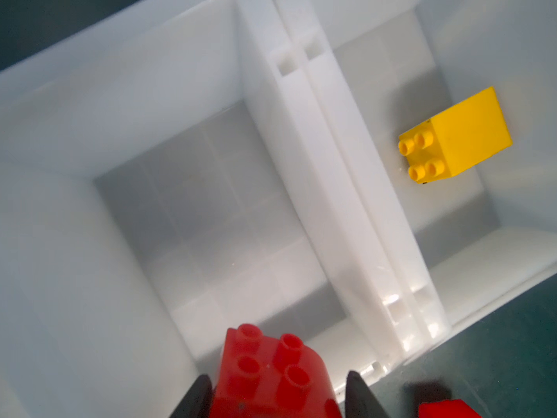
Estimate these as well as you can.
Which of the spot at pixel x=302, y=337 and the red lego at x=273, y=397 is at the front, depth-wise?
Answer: The red lego at x=273, y=397 is the nearer one.
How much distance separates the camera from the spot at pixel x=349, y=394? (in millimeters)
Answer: Looks like 80 mm.
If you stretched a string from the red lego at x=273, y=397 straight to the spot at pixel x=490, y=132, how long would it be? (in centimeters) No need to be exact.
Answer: Around 16 cm.
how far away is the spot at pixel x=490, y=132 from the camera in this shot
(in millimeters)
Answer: It's 141 mm away.
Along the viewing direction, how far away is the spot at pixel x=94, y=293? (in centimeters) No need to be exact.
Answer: Depth: 11 cm.
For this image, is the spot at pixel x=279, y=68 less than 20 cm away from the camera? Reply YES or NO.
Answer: YES
